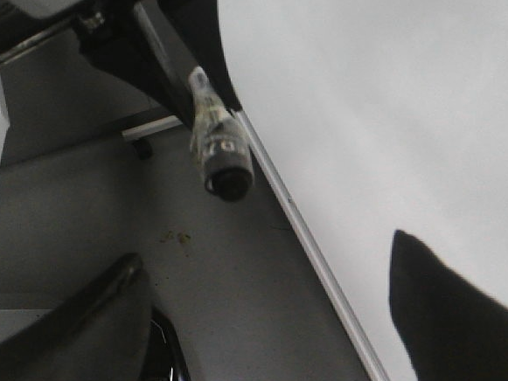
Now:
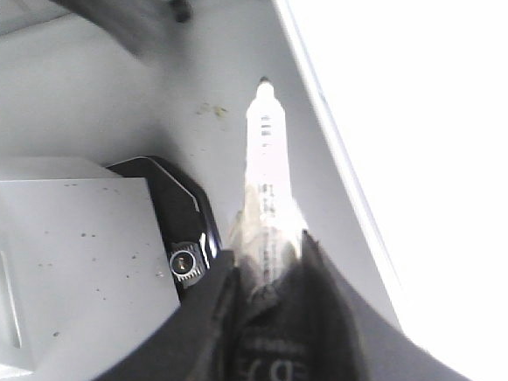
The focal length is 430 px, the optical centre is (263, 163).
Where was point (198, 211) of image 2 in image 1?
[165, 342]
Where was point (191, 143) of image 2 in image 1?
[155, 272]
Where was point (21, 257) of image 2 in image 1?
out of view
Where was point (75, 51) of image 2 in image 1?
[39, 192]
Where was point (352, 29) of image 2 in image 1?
[307, 144]
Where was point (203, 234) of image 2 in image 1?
[171, 368]
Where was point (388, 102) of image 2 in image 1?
[343, 197]
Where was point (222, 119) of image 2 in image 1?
[186, 245]
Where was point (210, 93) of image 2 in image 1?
[173, 222]
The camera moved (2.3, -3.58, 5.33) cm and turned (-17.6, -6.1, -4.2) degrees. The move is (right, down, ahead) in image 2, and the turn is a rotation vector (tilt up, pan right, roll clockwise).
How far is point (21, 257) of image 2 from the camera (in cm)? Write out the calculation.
In image 1: out of view, so can't triangulate
Estimated depth ≈ 50.6 cm
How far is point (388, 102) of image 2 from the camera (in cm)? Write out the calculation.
In image 1: (343, 197)
Lens distortion: small
Without the rotation = (343, 197) rotated by (17.6, 6.1, 4.2) degrees = (396, 70)
Parallax in y = 70 - 102 = -32 px
Pixels from centre = 70 - 163 = -93 px
Depth = (focal length · move down - pixels from centre · move ahead) / parallax = (430 · (-3.58) - (-93) · 5.33) / (-32) = (-1539.4 - (-495.69)) / (-32) = -1043.71 / (-32) = 32.6 cm
